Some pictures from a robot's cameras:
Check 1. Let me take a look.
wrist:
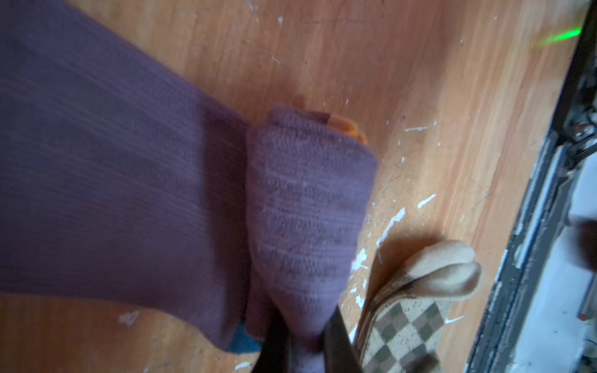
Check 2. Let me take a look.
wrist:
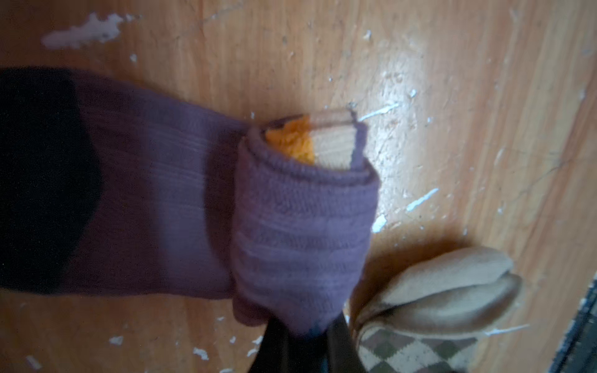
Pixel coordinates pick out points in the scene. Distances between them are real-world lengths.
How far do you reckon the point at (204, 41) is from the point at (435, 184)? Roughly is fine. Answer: 5 inches
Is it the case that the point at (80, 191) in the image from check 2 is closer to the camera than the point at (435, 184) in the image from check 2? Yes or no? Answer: yes
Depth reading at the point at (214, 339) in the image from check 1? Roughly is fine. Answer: 4 inches
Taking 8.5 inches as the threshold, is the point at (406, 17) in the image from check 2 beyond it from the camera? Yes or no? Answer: no
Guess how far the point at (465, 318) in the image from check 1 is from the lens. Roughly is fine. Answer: 8 inches
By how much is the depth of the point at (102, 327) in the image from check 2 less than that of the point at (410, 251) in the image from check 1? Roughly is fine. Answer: 2 inches
